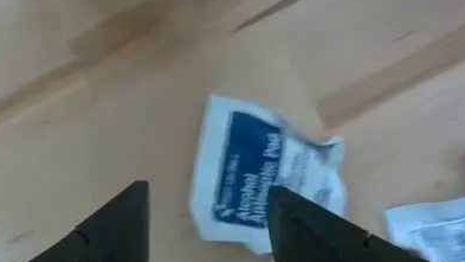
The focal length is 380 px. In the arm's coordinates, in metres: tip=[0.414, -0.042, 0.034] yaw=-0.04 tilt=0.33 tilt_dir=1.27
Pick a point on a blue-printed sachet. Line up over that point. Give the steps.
Blue-printed sachet: pixel (254, 173)
Spot straight below the gripper: (203, 189)
Error right in the picture ≈ 0.017 m
Error up in the picture ≈ 0.005 m
Picture right, in the arm's axes = (cos(yaw), sin(yaw)) = (cos(-0.04), sin(-0.04)) = (0.999, -0.040)
Picture up, in the arm's axes = (-sin(yaw), cos(yaw)) = (0.040, 0.999)
Move = error right * picture right + error up * picture up = 0.017 * (0.999, -0.040) + 0.005 * (0.040, 0.999) = (0.017, 0.004) m
Target = tip + move = (0.414, -0.042) + (0.017, 0.004) = (0.431, -0.038) m
Distance to move = sqrt(0.017^2 + 0.004^2) = 0.017 m
Already lined up (within 0.02 m)? 0.017 < 0.02, so yes
